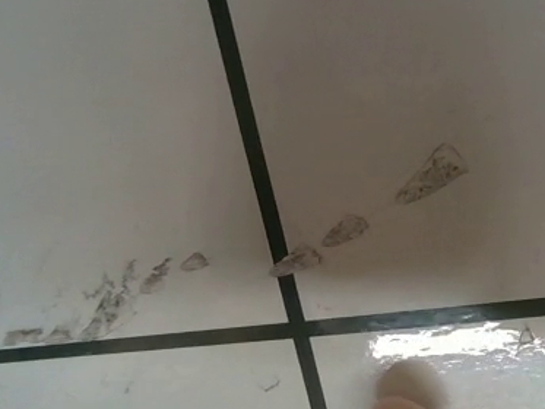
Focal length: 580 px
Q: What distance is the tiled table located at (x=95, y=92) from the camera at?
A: 13.0 centimeters.
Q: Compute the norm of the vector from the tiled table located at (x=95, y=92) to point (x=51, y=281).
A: 4.9 centimeters.
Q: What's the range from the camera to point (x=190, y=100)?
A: 12.3 centimeters.
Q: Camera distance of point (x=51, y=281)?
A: 14.8 centimeters.
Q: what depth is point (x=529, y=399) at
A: 11.3 centimeters.
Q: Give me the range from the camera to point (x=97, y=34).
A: 12.6 centimeters.
